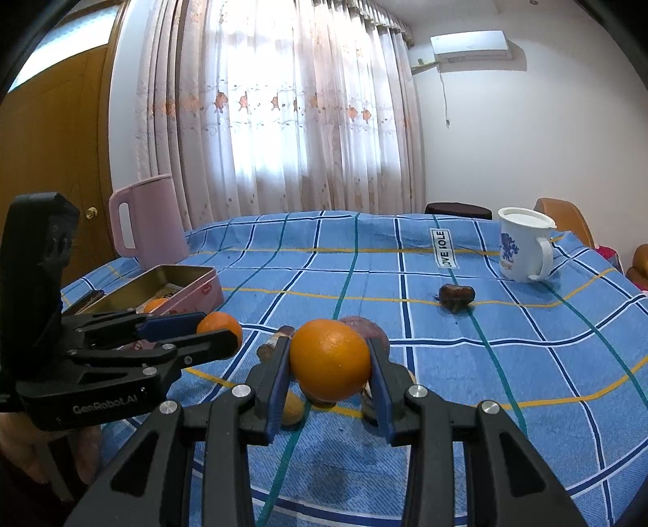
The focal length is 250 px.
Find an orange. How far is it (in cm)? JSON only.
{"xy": [329, 355], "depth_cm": 9.5}
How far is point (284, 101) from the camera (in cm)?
118.2
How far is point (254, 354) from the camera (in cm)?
21.7
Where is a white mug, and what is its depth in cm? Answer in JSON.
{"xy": [525, 229], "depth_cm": 25.5}
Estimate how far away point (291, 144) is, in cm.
132.4
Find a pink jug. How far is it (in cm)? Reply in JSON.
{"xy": [156, 223], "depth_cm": 45.9}
